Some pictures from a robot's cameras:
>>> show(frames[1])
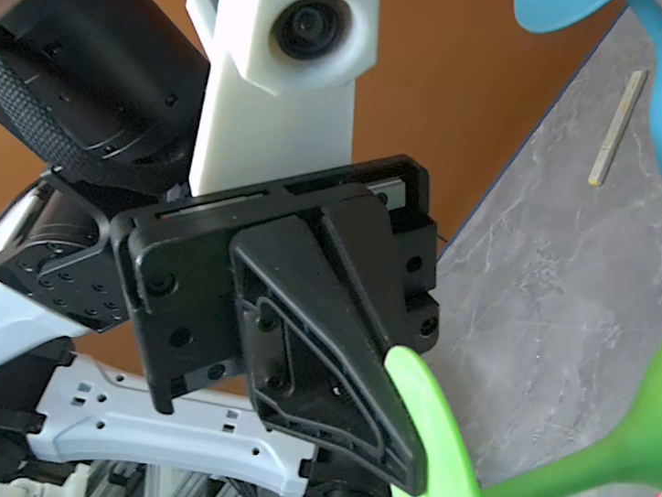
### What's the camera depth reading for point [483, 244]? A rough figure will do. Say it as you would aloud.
seven hundred millimetres

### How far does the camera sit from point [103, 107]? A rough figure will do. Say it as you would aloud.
two hundred thirty-nine millimetres

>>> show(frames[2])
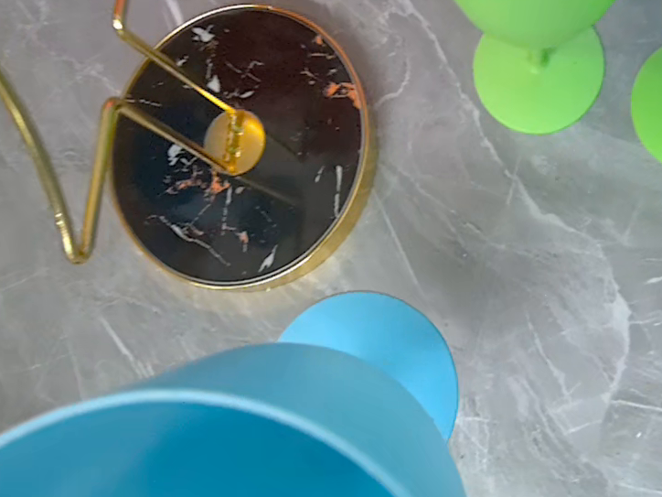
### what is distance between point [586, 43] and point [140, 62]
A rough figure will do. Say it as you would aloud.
two hundred seventy-five millimetres

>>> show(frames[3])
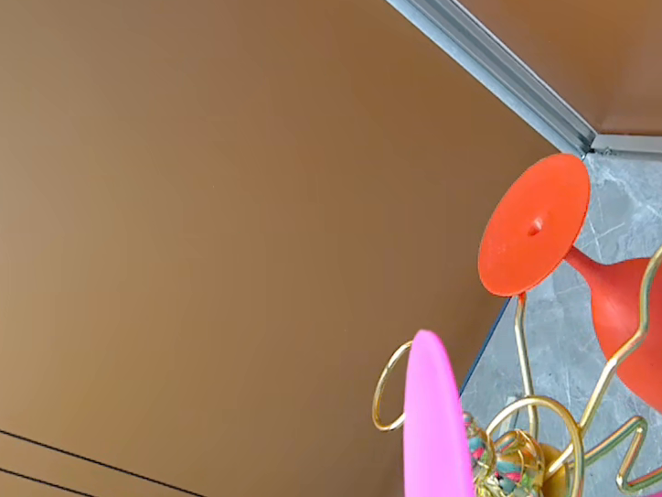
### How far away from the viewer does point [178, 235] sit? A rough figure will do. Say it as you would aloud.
seven hundred fifty millimetres

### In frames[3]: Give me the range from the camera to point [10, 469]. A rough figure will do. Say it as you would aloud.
seven hundred fifty-two millimetres

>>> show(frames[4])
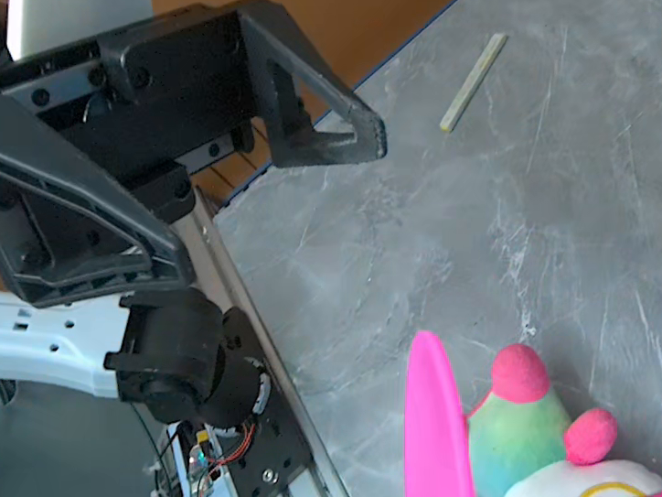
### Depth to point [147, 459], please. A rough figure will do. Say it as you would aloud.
six hundred sixty-one millimetres

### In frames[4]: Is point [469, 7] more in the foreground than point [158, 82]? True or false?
false

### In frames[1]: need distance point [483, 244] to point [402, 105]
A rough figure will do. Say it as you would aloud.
one hundred eighty-eight millimetres

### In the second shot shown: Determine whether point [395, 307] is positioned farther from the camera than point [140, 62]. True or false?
false

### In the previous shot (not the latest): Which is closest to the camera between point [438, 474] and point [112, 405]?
point [438, 474]

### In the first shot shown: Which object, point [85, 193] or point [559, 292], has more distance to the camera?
point [559, 292]

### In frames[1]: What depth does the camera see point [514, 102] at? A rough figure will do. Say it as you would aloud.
seven hundred sixty-seven millimetres

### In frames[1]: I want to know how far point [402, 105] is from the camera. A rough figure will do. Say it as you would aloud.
seven hundred forty-seven millimetres

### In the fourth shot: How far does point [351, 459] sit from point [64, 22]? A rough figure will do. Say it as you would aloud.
three hundred ninety-two millimetres

